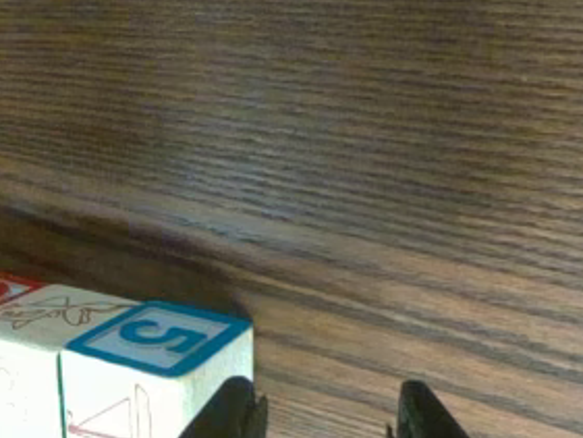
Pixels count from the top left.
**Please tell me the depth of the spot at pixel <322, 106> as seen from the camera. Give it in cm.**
Roughly 13.7 cm from the viewpoint.

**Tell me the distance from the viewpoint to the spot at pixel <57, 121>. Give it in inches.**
6.8 in.

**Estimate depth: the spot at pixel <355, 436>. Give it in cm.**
The depth is 15.1 cm.

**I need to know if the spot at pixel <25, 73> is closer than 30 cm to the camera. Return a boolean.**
true

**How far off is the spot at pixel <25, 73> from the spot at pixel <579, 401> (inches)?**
Roughly 5.9 in in a straight line.

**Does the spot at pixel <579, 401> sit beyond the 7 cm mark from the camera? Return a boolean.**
true

